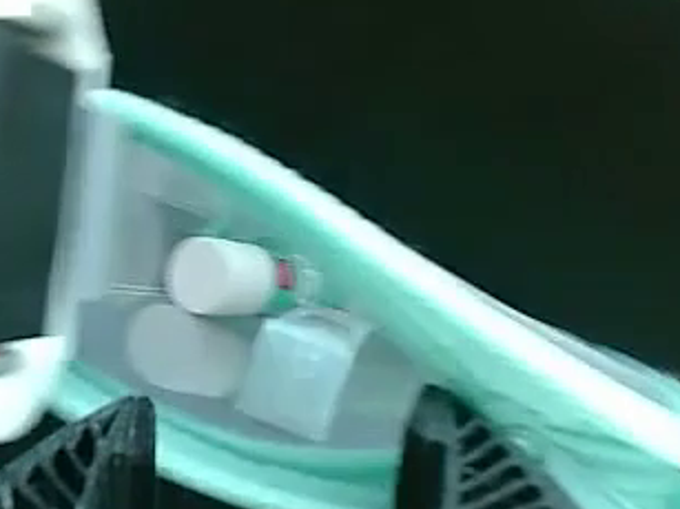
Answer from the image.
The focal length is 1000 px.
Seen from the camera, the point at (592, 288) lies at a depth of 34.1 cm.
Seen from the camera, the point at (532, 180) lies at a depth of 36.0 cm.
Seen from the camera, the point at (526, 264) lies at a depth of 34.4 cm.
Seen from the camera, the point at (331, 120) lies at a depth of 36.9 cm.
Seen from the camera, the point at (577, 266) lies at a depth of 34.4 cm.
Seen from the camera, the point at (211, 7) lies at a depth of 39.2 cm.
